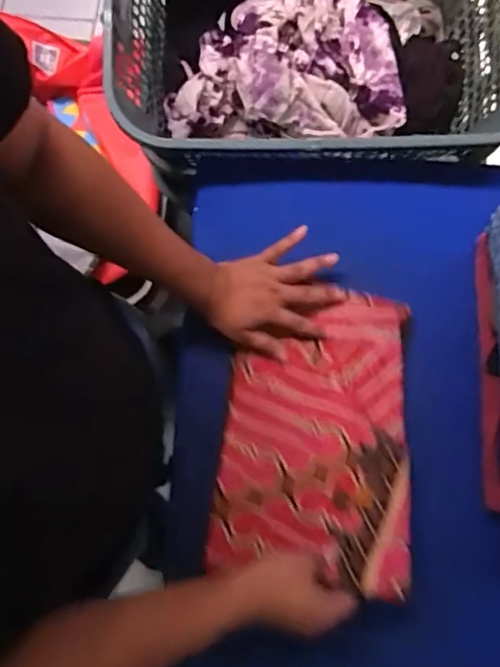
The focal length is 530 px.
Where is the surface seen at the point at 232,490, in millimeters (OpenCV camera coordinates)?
(-18, 173, 593)

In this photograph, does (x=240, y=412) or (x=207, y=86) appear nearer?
(x=240, y=412)

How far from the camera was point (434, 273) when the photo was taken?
2.766ft

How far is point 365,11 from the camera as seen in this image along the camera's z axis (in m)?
0.808

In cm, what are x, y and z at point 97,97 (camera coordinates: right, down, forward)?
(-30.3, -47.4, 105.3)

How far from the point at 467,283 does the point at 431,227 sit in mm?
102

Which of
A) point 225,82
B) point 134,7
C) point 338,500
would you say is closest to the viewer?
point 338,500

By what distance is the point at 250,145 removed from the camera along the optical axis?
0.665m

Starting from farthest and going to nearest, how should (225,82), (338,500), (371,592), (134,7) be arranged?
(225,82) → (134,7) → (338,500) → (371,592)

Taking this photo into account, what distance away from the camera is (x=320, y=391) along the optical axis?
64.0 centimetres

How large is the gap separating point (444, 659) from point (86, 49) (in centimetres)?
118.3

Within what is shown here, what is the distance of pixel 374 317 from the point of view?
25.89 inches

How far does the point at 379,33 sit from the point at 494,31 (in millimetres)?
161

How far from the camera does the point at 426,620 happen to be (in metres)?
0.732

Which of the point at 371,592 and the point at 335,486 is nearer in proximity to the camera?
the point at 371,592

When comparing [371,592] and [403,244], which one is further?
[403,244]

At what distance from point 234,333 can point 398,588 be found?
0.315 meters

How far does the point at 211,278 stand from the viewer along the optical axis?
0.596 m

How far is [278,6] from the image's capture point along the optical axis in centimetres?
83.5

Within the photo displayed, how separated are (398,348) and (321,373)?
3.87 inches

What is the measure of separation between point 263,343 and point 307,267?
0.351 ft

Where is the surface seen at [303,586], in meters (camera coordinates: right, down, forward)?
(0.051, 0.240, 0.510)

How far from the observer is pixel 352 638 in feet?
2.248
